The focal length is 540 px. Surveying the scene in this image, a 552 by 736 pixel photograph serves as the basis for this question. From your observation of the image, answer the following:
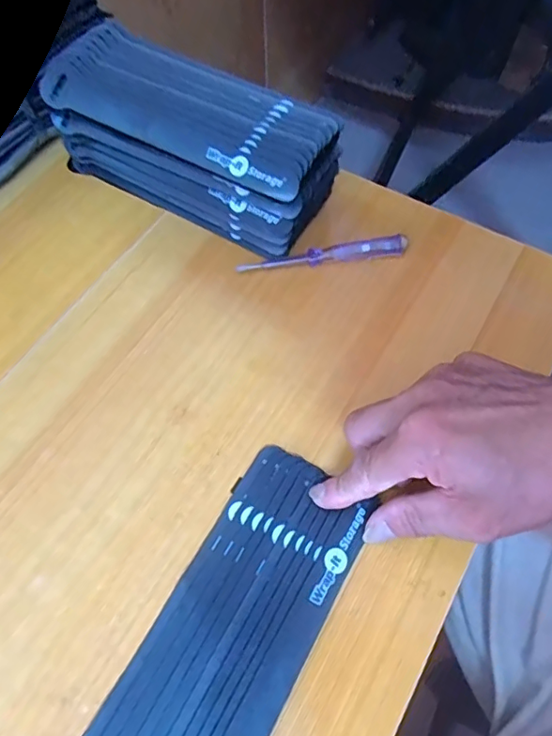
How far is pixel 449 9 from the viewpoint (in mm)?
1058

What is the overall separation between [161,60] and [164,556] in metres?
0.332

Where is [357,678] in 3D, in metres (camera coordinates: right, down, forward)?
(0.040, 0.154, 0.268)

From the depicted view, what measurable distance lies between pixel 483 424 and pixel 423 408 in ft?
0.088

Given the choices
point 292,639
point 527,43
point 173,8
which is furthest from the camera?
point 527,43

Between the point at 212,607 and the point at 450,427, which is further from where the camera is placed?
the point at 212,607

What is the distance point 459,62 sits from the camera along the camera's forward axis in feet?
3.739

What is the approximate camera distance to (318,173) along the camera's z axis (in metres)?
0.352

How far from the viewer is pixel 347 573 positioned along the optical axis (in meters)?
0.291

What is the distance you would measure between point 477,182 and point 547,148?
0.160 metres

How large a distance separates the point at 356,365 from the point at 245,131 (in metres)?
0.167

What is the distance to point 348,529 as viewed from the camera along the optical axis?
297mm

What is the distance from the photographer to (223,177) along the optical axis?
1.148 ft

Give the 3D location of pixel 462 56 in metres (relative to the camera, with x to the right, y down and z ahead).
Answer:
(0.389, -0.650, 1.128)

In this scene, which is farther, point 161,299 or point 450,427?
point 161,299

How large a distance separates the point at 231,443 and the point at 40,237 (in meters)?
0.221

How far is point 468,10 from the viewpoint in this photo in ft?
3.409

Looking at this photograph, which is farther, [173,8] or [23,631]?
[173,8]

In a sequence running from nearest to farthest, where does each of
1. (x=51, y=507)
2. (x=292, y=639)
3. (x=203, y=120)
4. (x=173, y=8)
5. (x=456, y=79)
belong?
(x=292, y=639) < (x=51, y=507) < (x=203, y=120) < (x=173, y=8) < (x=456, y=79)

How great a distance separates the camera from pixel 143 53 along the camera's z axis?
0.384m

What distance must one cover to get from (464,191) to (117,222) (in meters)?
0.974

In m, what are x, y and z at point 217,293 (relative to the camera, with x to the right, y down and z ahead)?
(-0.041, -0.052, 0.378)

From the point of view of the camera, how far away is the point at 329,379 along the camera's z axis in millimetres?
345
